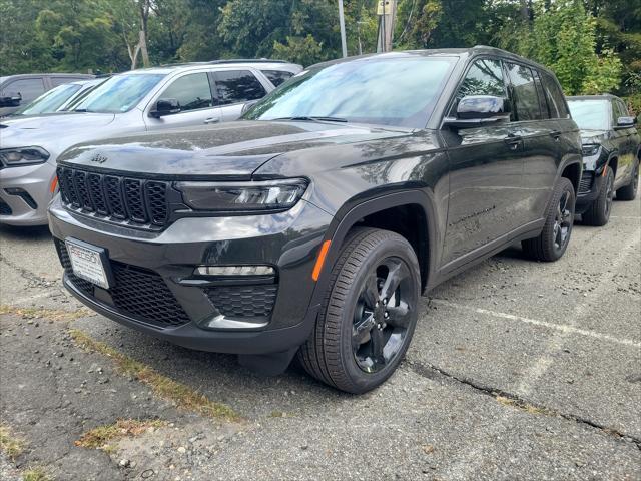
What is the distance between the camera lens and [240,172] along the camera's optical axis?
2.10 m

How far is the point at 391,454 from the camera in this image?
2180 mm

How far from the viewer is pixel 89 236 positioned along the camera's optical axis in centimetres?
246

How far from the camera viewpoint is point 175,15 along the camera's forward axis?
36.0 m

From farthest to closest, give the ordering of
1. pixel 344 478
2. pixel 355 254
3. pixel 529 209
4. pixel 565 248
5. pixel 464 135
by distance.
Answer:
pixel 565 248 > pixel 529 209 > pixel 464 135 > pixel 355 254 > pixel 344 478

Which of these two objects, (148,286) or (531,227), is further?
(531,227)

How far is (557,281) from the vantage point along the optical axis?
4.37m

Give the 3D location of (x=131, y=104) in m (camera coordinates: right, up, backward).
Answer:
(-2.17, 1.56, -6.02)

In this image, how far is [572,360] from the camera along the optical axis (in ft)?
9.85

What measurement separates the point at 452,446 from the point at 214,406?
1.11 metres

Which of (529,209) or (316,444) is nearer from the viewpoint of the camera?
(316,444)

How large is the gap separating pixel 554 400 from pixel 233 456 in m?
1.58

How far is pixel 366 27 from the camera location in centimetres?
2959

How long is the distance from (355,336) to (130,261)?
1.08 m

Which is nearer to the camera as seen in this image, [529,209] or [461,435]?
[461,435]

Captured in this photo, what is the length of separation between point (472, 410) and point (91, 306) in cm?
196

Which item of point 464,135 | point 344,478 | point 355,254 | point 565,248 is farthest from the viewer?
point 565,248

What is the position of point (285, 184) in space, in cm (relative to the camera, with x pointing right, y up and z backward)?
(-14, 23, -214)

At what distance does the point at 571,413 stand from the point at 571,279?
2203 millimetres

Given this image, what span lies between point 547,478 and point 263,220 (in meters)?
1.51

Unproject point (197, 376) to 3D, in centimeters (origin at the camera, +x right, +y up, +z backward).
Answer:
(-66, -73, -280)

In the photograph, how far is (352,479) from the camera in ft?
6.68

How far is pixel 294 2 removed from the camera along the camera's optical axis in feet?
85.9
